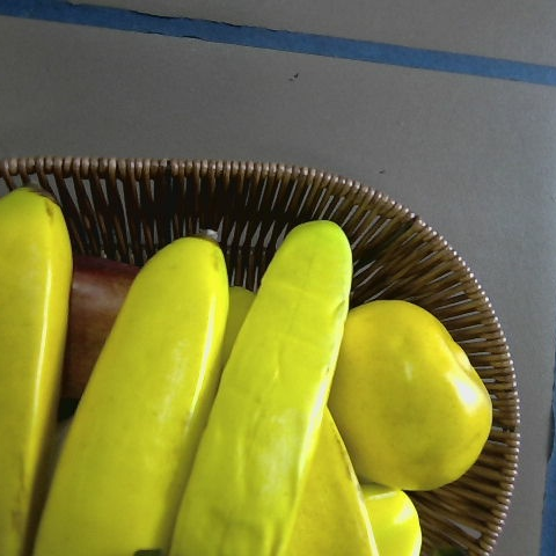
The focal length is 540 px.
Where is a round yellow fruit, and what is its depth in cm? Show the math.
Location: (411, 405)
Edge pixels: (368, 302), (443, 483)
Size in the image = √((443 − 368)² + (483 − 302)²) = 196 px
Real size ≈ 7.4 cm
Depth = focal length × real size ÷ size in the image = 540 × 7.4 ÷ 196 = 20.4 cm
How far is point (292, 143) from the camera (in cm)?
26.7
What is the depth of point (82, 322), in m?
0.197
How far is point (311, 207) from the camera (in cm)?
23.6
